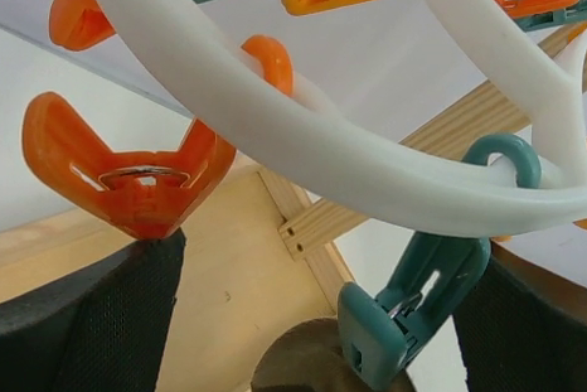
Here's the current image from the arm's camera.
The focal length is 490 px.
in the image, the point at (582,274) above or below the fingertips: below
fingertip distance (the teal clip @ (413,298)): 4.5cm
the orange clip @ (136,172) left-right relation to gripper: left
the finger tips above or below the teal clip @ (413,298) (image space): above
